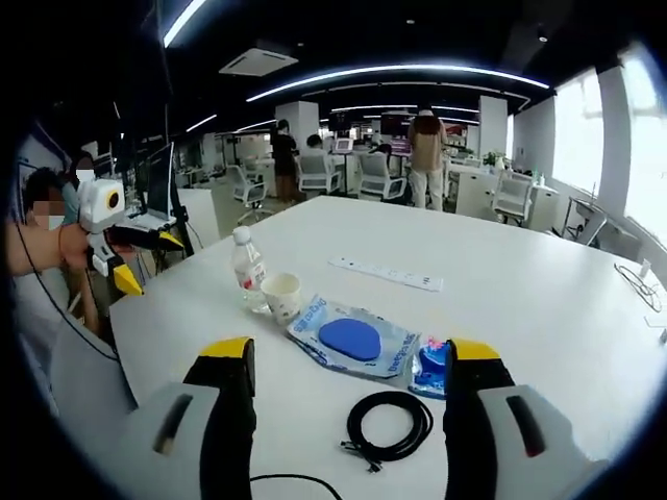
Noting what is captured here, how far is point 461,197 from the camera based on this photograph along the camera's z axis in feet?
9.040

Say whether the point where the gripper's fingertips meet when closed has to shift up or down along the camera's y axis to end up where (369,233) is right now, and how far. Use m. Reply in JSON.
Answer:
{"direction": "up", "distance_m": 0.087}

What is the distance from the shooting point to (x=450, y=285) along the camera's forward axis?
1.544 feet

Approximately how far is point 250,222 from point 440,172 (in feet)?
8.729

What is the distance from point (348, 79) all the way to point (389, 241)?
5326mm

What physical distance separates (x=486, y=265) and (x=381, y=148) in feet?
8.516

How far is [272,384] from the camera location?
0.267m

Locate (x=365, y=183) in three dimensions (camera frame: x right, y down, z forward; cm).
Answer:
(26.9, -78.1, 282.7)

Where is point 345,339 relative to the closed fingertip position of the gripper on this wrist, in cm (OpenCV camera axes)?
(-1.0, 10.4, 21.4)

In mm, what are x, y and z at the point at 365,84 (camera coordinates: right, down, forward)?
(519, -4030, 4537)

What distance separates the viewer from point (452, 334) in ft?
1.116

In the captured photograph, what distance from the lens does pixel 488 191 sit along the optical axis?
8.410 feet

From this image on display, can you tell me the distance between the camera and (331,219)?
89.3 cm

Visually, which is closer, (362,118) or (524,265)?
(524,265)

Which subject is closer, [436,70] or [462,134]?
[436,70]

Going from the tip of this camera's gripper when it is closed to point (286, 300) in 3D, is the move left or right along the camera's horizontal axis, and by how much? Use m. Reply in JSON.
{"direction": "left", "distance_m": 0.109}

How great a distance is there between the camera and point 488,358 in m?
0.073

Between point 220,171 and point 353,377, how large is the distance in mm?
5983

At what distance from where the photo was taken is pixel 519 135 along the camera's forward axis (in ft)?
12.591

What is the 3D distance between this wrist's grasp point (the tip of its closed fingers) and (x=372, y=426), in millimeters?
200

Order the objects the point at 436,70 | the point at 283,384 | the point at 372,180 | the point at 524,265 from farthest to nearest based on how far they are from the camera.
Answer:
the point at 436,70 > the point at 372,180 > the point at 524,265 > the point at 283,384

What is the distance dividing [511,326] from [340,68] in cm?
463.4

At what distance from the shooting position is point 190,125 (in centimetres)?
403.5

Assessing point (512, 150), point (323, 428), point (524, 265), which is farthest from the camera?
point (512, 150)

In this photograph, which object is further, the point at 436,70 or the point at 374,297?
the point at 436,70

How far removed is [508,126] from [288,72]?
547.4 centimetres

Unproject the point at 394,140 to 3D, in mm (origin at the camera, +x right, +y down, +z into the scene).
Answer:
(736, -1531, 2965)
